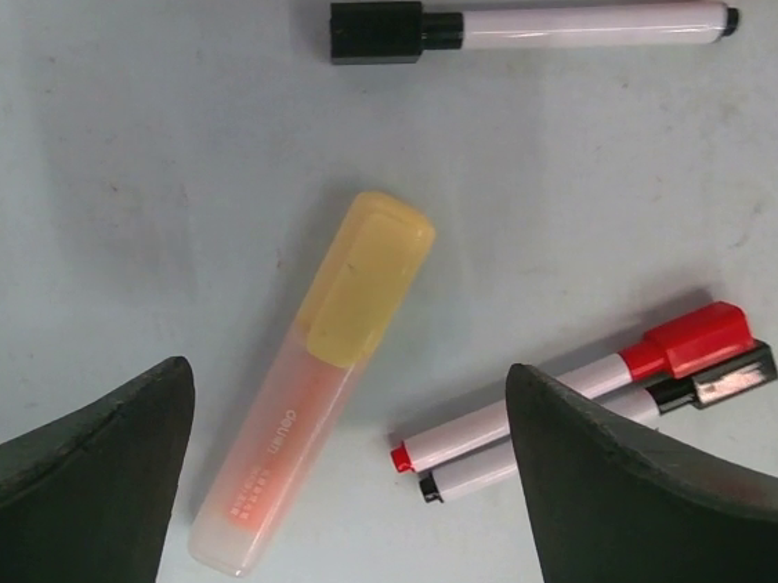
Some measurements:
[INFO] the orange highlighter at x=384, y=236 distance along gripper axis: 3.0 cm
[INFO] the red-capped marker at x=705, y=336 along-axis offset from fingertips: 1.5 cm
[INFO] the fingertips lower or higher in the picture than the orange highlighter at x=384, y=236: Lower
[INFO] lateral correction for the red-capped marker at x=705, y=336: Right
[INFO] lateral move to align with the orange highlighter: 1.0 cm to the right
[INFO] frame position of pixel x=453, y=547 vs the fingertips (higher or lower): Lower
